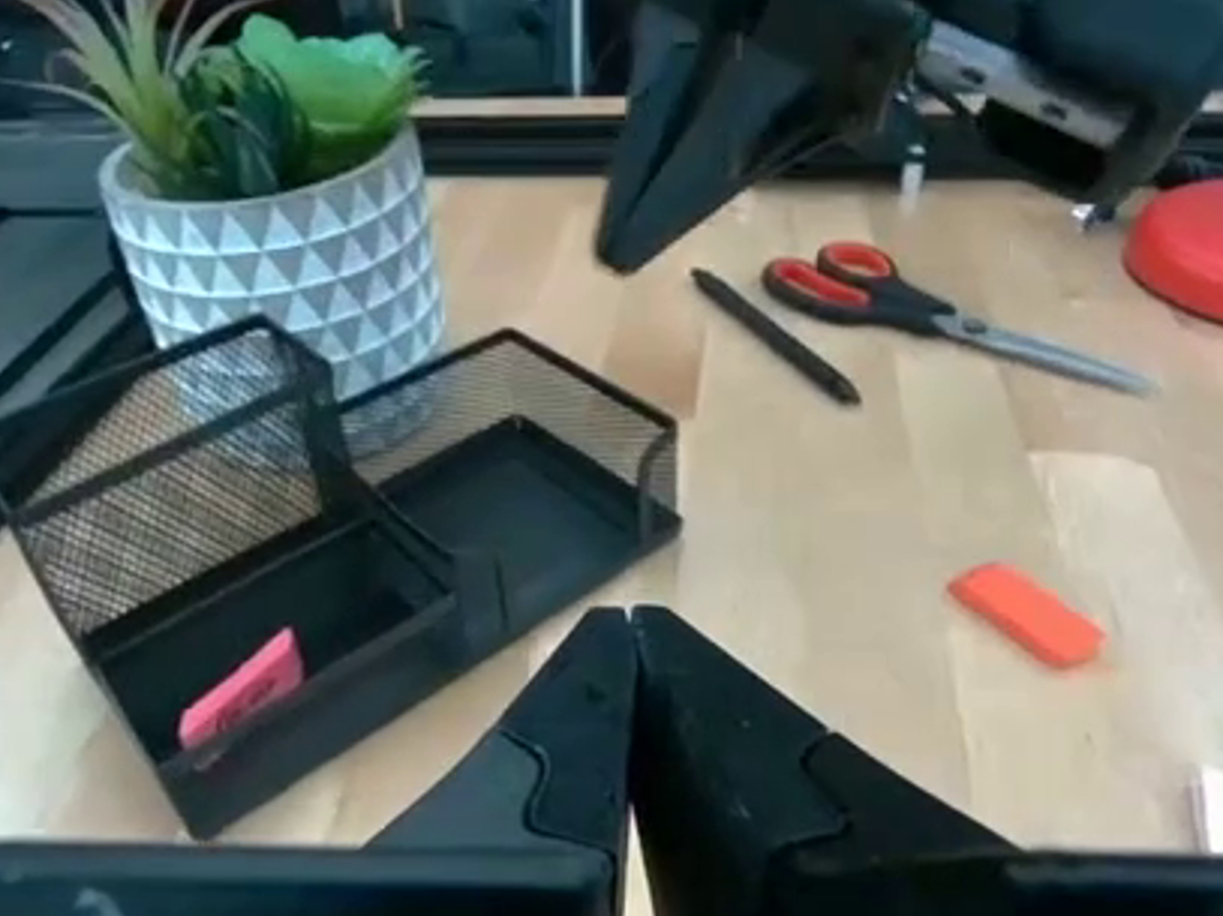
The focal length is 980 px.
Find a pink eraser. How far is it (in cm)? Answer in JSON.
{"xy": [241, 689], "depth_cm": 31.3}
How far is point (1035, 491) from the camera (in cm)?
39.1
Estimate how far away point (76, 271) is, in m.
2.625
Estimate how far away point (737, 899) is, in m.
0.070
